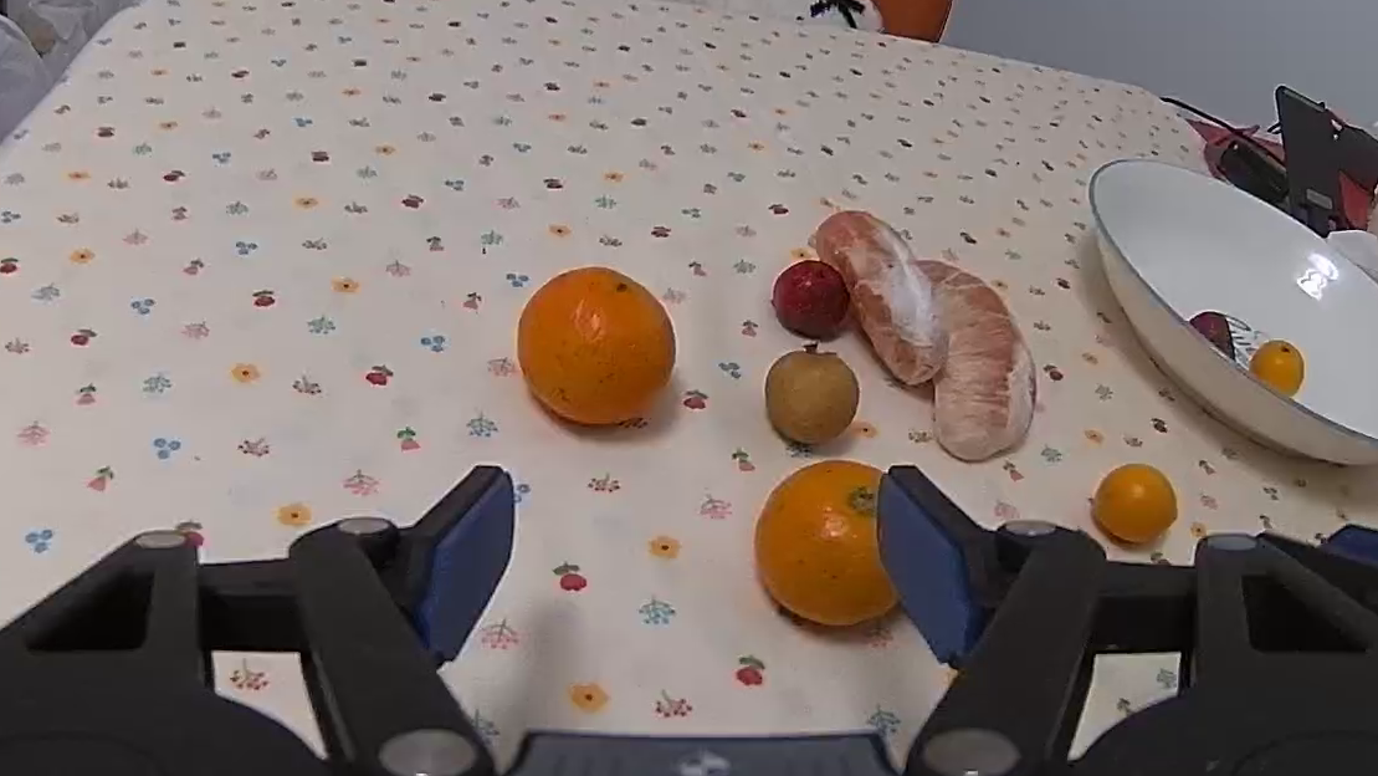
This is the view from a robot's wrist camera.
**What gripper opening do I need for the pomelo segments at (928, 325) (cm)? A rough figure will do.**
That'd be about 3 cm.

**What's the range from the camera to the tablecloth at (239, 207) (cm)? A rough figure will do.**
I'd estimate 28 cm.

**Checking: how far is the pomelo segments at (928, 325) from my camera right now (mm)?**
276 mm or so.

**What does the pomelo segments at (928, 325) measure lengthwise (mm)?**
Looks like 63 mm.

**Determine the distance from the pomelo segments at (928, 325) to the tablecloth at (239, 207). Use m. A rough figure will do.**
roughly 0.23 m

